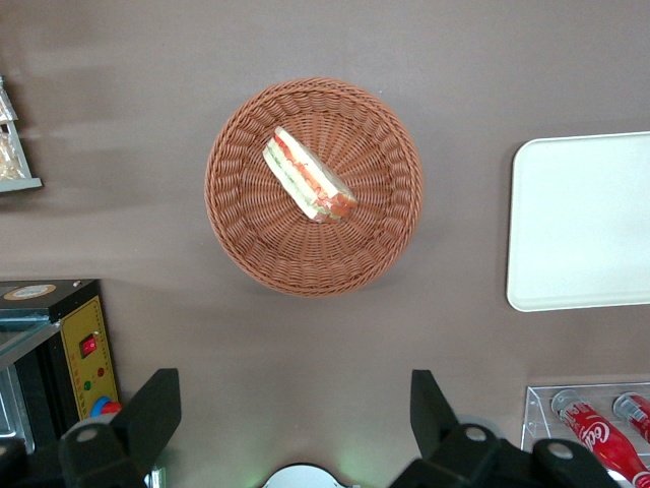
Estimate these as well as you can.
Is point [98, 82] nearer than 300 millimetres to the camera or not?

no

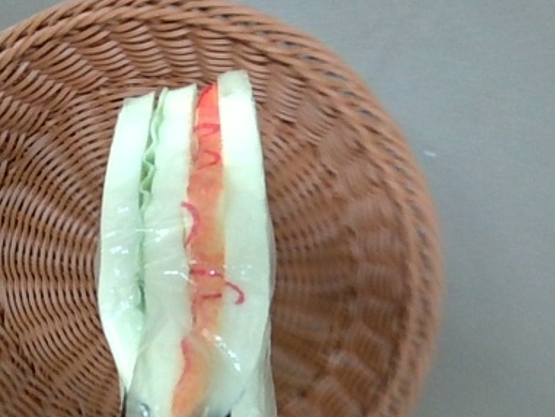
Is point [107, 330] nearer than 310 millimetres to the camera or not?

yes

